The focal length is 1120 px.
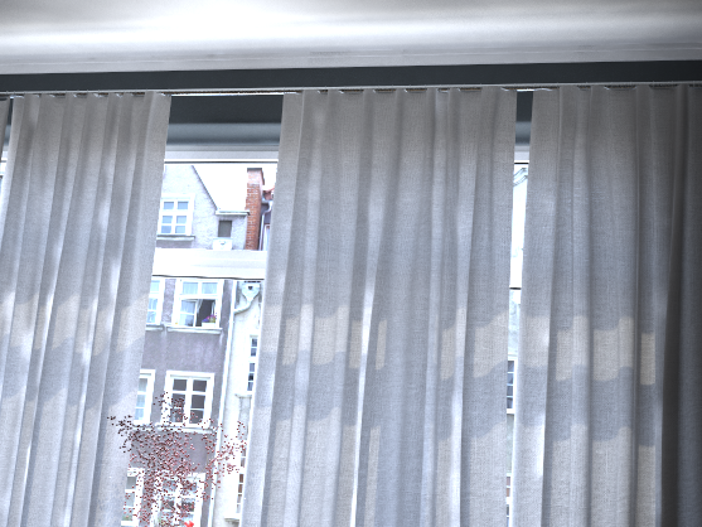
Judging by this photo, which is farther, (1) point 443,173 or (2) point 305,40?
(2) point 305,40

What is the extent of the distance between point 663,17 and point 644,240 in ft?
2.52

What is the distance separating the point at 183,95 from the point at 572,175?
1.46 metres

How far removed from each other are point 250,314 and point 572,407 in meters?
1.32

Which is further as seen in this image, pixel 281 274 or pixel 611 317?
pixel 281 274

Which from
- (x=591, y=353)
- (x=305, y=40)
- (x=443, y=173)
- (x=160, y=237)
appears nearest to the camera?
(x=591, y=353)

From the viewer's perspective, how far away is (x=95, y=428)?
3.92 metres

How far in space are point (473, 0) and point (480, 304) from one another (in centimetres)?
102

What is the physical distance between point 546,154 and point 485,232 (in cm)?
35

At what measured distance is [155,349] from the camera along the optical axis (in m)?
4.38

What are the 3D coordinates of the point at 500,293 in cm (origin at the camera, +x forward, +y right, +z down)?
(378, 50, 10)

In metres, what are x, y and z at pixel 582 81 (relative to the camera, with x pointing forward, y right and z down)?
(4.07, 0.83, -0.65)

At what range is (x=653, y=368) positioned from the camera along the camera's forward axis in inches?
141

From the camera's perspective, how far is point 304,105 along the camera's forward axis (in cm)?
402

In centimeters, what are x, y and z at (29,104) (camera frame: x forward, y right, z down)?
(426, -125, -62)

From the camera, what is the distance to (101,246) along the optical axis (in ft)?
13.4

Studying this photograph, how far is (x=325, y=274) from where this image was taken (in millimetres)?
3862

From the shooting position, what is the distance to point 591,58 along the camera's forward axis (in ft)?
13.4

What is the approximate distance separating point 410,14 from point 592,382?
1.40 meters

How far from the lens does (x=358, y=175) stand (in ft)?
13.0

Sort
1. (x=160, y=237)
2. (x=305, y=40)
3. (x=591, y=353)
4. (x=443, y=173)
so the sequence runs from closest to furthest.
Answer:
(x=591, y=353), (x=443, y=173), (x=305, y=40), (x=160, y=237)

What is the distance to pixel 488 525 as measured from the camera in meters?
3.57

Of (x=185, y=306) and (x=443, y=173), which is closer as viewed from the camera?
(x=443, y=173)
